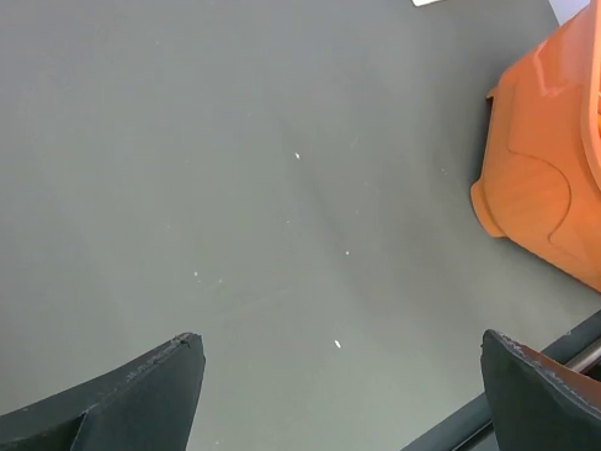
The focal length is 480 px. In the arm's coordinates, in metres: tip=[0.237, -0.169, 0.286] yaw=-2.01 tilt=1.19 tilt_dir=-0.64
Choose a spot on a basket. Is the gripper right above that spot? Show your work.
Basket: at (553, 194)
Where the gripper would land: (190, 388)
Error right in the picture ≈ 0.309 m
Error up in the picture ≈ 0.187 m
Picture right, in the arm's axes = (cos(yaw), sin(yaw)) = (cos(-2.01), sin(-2.01)) = (-0.425, -0.905)
Picture up, in the arm's axes = (-sin(yaw), cos(yaw)) = (0.905, -0.425)
Move = error right × picture right + error up × picture up = 0.309 × (-0.425, -0.905) + 0.187 × (0.905, -0.425) = (0.038, -0.359) m
Goal = tip + move = (0.237, -0.169) + (0.038, -0.359) = (0.275, -0.528) m
Length of the move = √(0.038² + (-0.359)²) = 0.361 m
Lined up (within 0.02 m)? 0.361 ≥ 0.02, so no
